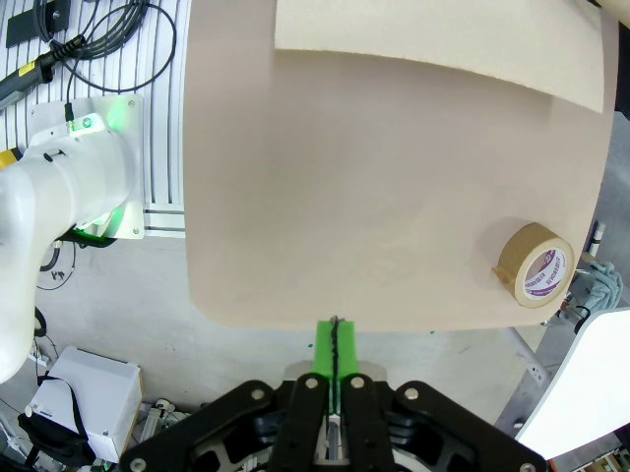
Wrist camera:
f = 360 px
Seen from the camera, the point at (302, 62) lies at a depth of 33.9 cm.
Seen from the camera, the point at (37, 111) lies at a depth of 43.4 cm.
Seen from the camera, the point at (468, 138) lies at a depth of 38.2 cm.
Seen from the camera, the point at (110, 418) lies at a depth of 128.2 cm.
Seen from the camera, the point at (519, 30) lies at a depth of 23.5 cm.
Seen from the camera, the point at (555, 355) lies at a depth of 180.5 cm.
